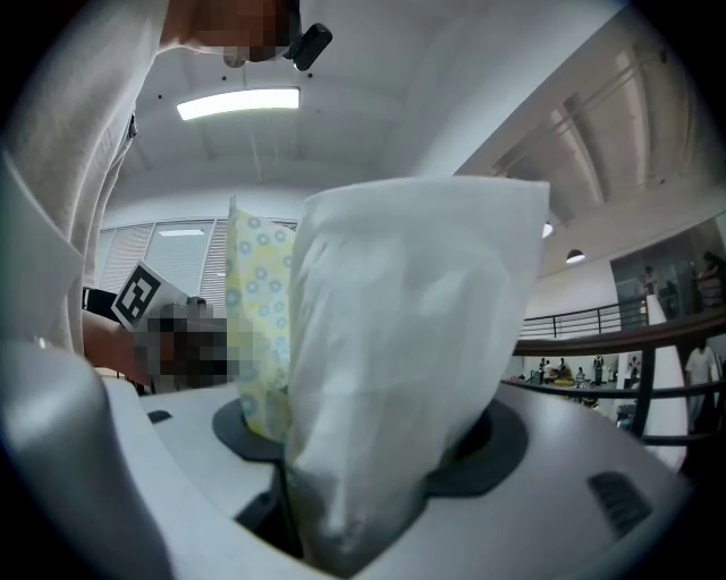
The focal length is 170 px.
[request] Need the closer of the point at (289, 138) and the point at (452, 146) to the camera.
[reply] The point at (452, 146).
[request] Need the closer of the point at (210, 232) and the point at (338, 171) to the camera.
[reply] The point at (210, 232).
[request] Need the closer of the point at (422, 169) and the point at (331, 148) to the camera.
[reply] The point at (422, 169).
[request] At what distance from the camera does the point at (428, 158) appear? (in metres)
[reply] 1.13 metres.
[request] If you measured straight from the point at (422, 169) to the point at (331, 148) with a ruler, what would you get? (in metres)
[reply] 1.45 metres.
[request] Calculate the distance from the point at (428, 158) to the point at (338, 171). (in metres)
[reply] 1.36 metres.
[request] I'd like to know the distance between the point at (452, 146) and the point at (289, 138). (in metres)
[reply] 2.01 metres.
